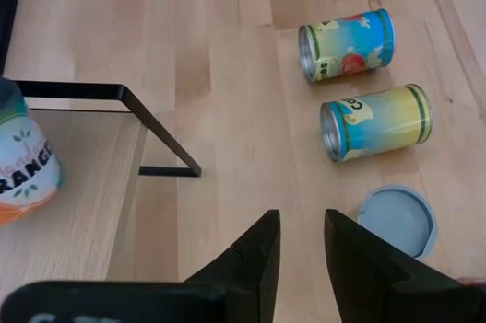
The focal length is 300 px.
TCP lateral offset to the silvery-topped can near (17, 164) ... left by 14 centimetres
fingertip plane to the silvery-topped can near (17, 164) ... 4 centimetres
